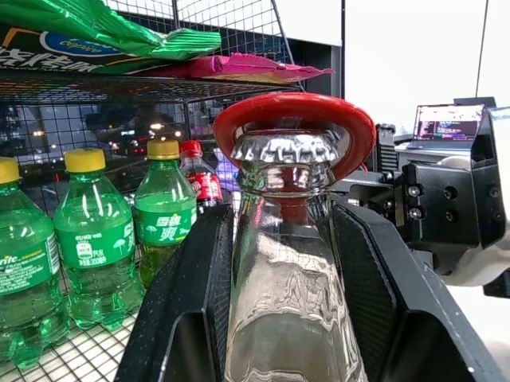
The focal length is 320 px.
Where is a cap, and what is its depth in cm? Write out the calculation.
Location: (80, 159)
Edge pixels: (83, 149), (86, 172)
Apparent size = sqrt((86 - 83)^2 + (172 - 149)^2) = 23 px
Actual size: about 1.9 cm
Depth = focal length * actual size / apparent size = 320 * 1.9 / 23 = 26.4 cm
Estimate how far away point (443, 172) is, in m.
0.14
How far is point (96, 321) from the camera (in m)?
0.29
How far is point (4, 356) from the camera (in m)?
0.24
